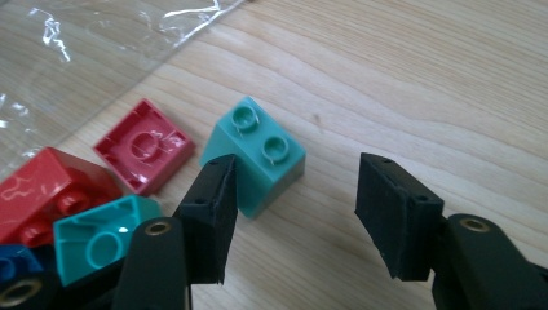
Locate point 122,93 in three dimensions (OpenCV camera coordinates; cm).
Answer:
(-7.8, -3.1, 14.3)

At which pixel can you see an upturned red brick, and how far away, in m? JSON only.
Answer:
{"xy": [142, 146], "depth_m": 0.125}

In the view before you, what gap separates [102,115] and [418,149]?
0.497 feet

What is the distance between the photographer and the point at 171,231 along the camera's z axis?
64 mm

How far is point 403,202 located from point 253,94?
8.9 cm

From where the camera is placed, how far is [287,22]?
5.79 inches

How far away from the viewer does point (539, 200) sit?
113mm

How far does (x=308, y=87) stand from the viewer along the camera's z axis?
0.14m

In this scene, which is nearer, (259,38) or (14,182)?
(14,182)

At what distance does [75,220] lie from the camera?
10.2 centimetres

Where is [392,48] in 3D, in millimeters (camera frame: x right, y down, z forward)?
(58, -53, 138)

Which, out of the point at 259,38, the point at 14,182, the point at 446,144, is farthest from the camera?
the point at 259,38

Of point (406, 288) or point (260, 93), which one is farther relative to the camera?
point (260, 93)

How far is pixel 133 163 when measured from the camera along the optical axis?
123mm

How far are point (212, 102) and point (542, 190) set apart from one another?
147mm

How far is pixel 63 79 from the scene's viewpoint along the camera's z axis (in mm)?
149

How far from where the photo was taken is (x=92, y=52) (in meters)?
0.15

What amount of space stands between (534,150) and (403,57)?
68 millimetres
